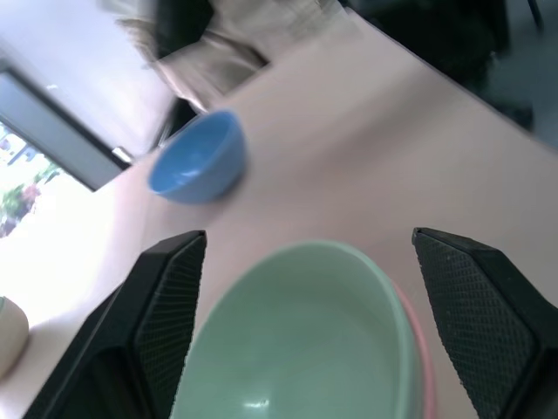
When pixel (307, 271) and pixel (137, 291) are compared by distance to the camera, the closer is pixel (137, 291).
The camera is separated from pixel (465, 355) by 77 millimetres.
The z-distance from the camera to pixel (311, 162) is 363 millimetres.
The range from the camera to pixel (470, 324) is 74 millimetres.
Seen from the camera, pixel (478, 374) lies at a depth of 73 millimetres.
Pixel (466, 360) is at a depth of 77 millimetres.
